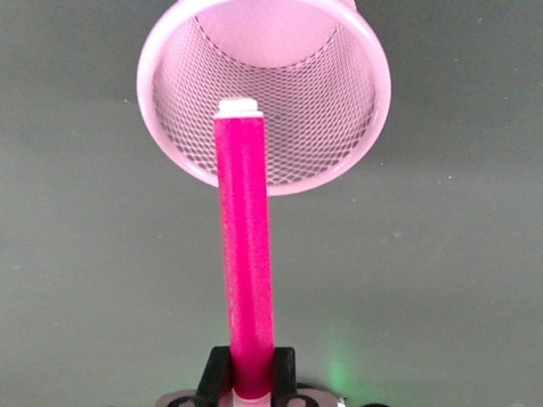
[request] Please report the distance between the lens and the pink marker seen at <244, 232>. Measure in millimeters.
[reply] 128 millimeters.
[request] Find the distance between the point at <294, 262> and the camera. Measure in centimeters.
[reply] I'd estimate 40.2 centimeters.
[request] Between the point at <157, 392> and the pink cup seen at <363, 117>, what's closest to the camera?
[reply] The pink cup seen at <363, 117> is nearer the lens.
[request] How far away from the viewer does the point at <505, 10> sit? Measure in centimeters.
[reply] That's 23.1 centimeters.
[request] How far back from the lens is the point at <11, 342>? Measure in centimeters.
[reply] Close to 53.7 centimeters.
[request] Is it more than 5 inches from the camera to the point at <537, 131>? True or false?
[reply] True.
